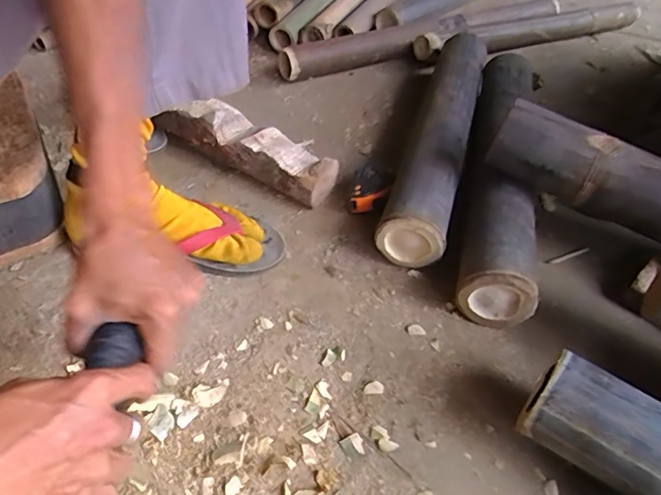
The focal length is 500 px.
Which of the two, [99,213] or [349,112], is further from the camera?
[349,112]

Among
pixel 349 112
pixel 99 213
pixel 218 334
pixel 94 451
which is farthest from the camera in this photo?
pixel 349 112

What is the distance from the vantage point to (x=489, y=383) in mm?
494

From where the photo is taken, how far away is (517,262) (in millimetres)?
513

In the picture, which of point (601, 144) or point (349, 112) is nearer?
point (601, 144)

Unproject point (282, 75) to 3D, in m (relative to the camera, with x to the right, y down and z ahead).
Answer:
(-0.083, -0.299, 0.876)

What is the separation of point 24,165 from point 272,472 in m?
0.391

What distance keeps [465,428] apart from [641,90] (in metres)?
0.572

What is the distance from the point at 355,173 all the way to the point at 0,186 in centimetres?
40.5

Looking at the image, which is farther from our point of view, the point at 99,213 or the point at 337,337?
the point at 337,337

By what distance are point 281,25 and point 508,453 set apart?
0.789m

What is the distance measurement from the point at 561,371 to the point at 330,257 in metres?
0.287

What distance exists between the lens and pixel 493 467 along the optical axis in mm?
440

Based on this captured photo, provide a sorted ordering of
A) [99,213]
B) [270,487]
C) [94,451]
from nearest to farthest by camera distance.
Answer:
[94,451] < [99,213] < [270,487]

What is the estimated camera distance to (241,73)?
52.5 centimetres

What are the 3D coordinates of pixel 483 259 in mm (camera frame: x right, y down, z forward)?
(162, 13, 534)

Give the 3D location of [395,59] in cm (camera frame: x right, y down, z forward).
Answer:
(11.9, -34.6, 93.2)

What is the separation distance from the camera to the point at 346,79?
91.2 centimetres

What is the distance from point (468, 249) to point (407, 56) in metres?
0.502

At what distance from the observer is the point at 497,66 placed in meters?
0.834

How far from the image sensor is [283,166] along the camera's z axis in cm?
64.1

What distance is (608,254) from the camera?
623 mm

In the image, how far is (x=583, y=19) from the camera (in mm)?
1179
